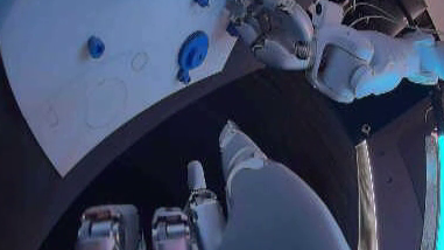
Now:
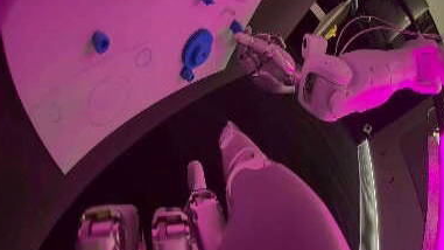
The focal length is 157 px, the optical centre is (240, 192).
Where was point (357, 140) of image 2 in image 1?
[355, 141]
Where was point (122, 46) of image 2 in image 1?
[119, 50]
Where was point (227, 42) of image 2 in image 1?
[224, 44]
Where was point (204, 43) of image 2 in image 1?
[200, 46]
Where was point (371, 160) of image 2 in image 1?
[369, 161]
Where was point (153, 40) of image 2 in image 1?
[149, 43]
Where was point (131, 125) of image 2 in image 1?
[128, 127]
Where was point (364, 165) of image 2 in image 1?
[362, 166]
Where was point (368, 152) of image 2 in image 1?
[367, 153]
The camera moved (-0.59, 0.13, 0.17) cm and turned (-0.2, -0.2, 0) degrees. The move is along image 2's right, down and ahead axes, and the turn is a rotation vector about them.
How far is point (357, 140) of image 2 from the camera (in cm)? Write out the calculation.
Match in image 1: (355, 141)
Lens distortion: too large to triangulate
Estimated depth: about 230.7 cm
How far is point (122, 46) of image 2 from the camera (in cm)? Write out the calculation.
Match in image 1: (119, 50)
Lens distortion: too large to triangulate
Estimated depth: about 11.0 cm
